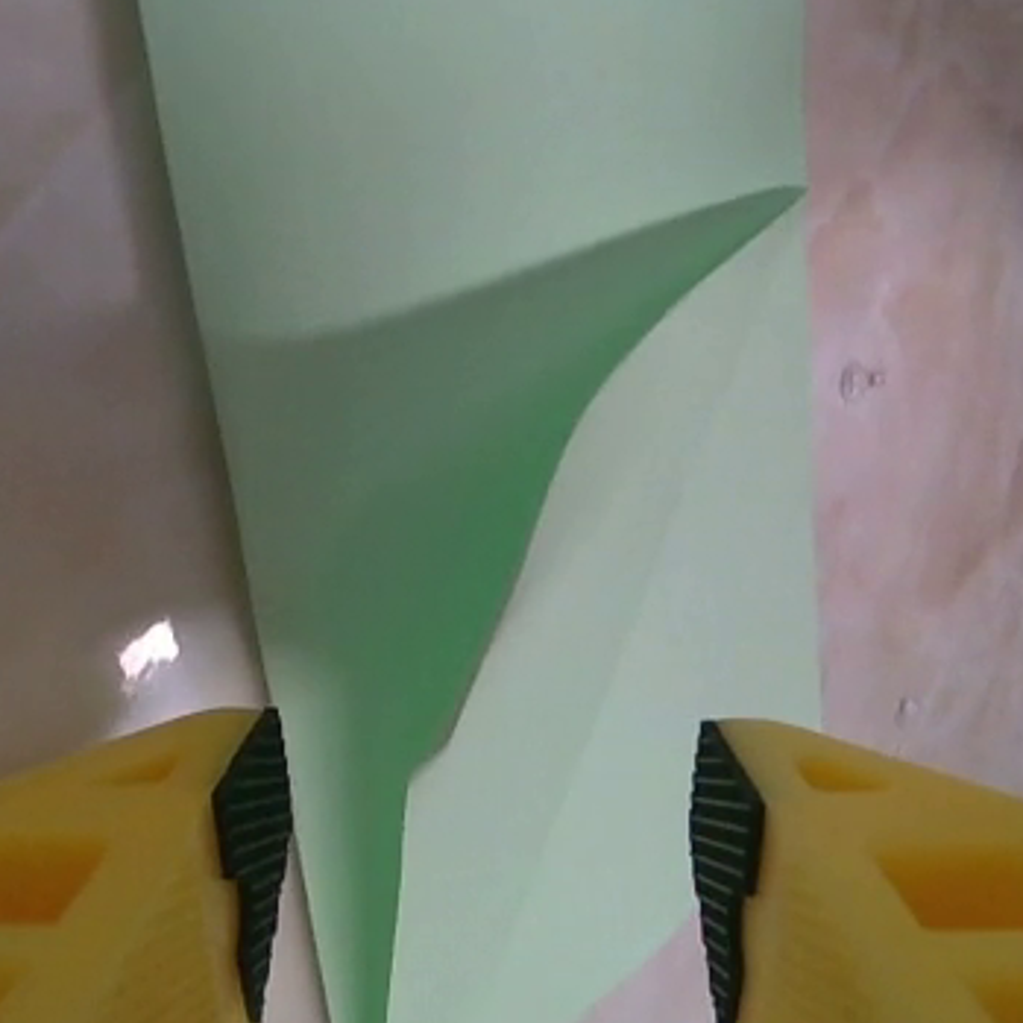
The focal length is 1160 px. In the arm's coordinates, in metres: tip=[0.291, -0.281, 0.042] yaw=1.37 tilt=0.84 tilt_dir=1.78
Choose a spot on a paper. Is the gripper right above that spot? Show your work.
Paper: at (444, 77)
Where the gripper would land: (298, 673)
Offset right in the picture ≈ 0.018 m
Offset up in the picture ≈ 0.058 m
Picture right, in the arm's axes = (cos(yaw), sin(yaw)) = (cos(1.37), sin(1.37)) = (0.199, 0.980)
Picture up, in the arm's axes = (-sin(yaw), cos(yaw)) = (-0.980, 0.199)
Move = offset right * picture right + offset up * picture up = 0.018 * (0.199, 0.980) + 0.058 * (-0.980, 0.199) = (-0.053, 0.029) m
Goal = tip + move = (0.291, -0.281) + (-0.053, 0.029) = (0.238, -0.252) m
Length of the move = sqrt((-0.053)^2 + 0.029^2) = 0.060 m
Lined up (within 0.02 m)? 0.060 >= 0.02, so no
